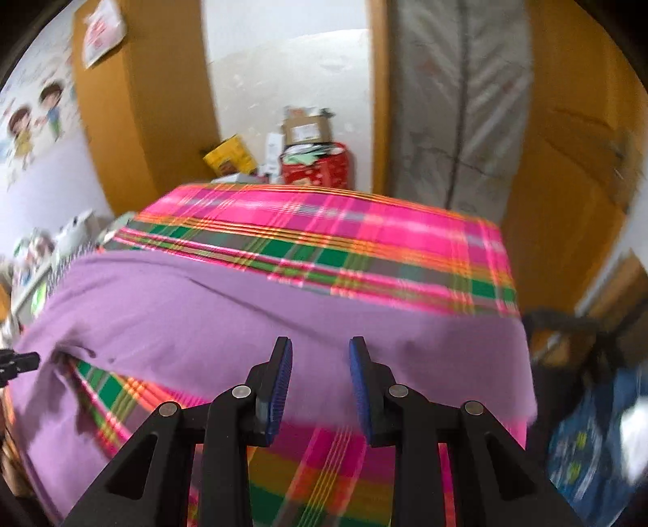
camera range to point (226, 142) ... 122 centimetres.
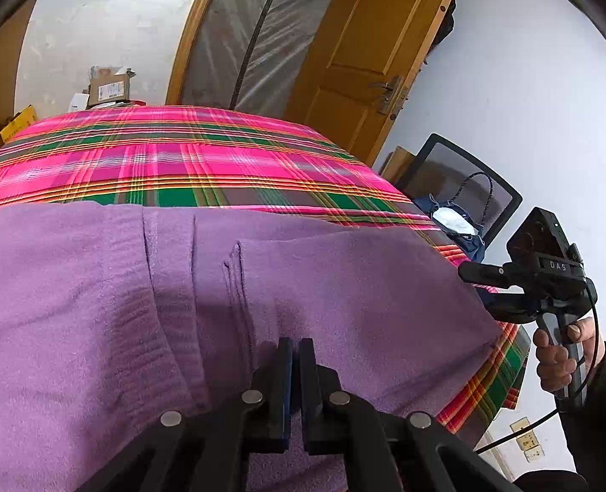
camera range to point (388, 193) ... 42 centimetres.
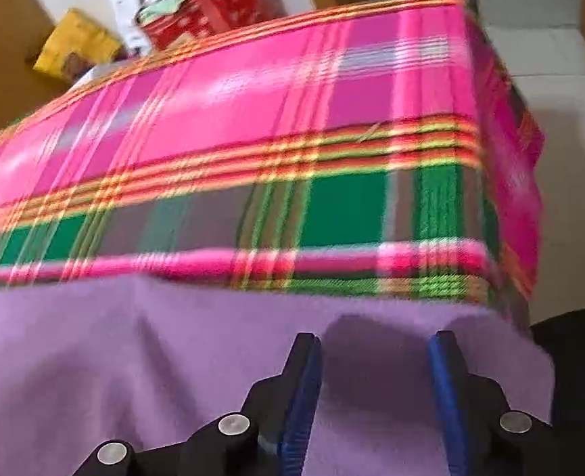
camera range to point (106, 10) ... 114 centimetres.
